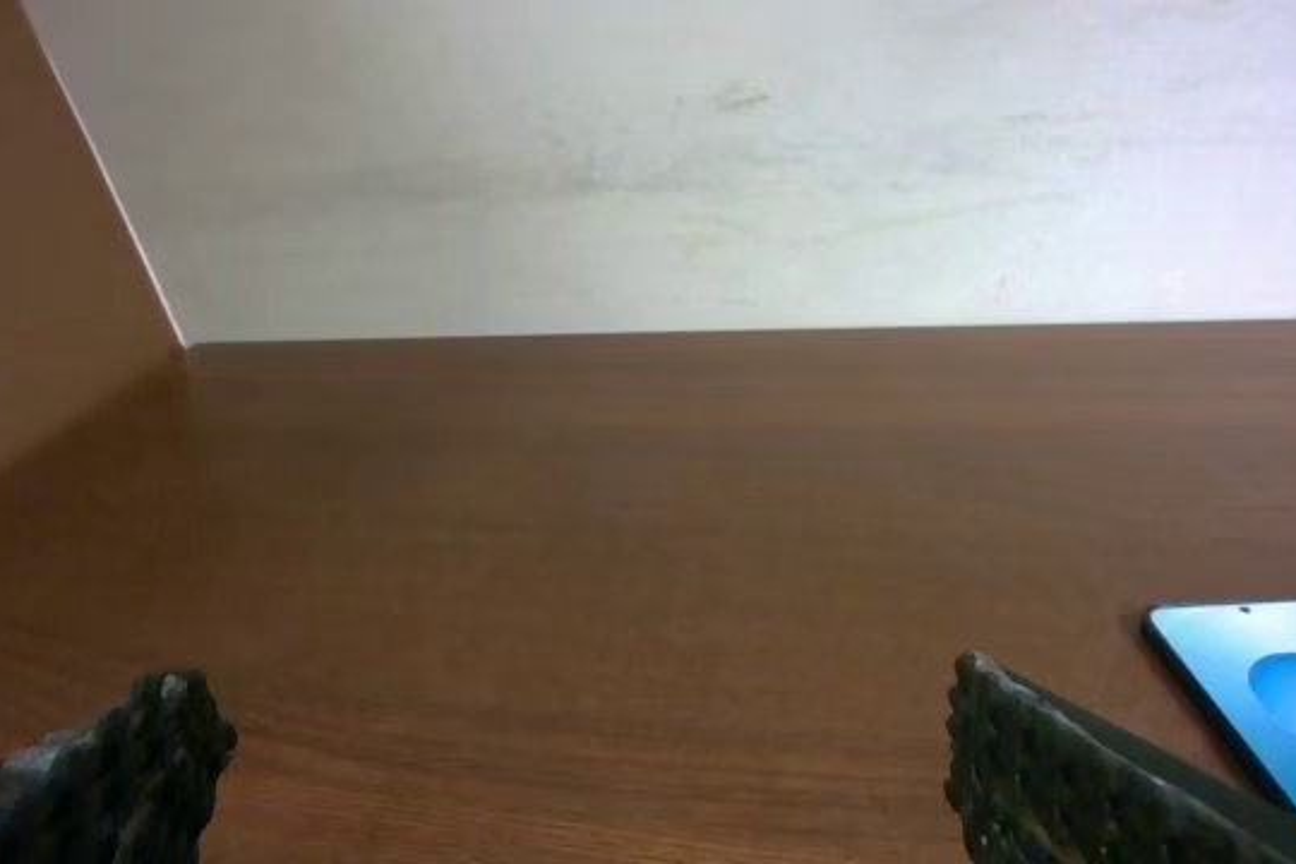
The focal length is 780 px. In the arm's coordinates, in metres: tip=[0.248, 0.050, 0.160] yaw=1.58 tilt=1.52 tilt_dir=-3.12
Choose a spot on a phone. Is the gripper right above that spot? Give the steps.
Phone: at (1258, 656)
Spot straight below the gripper: below the picture
Error right in the picture ~ 0.228 m
Error up in the picture ~ 0.142 m
Picture right, in the arm's axes = (cos(yaw), sin(yaw)) = (cos(1.58), sin(1.58)) = (-0.009, 1.000)
Picture up, in the arm's axes = (-sin(yaw), cos(yaw)) = (-1.000, -0.009)
Move = error right * picture right + error up * picture up = 0.228 * (-0.009, 1.000) + 0.142 * (-1.000, -0.009) = (-0.144, 0.227) m
Goal = tip + move = (0.248, 0.050) + (-0.144, 0.227) = (0.104, 0.277) m
Length of the move = sqrt((-0.144)**2 + 0.227**2) = 0.269 m
Lined up (within 0.02 m)? 0.269 >= 0.02, so no
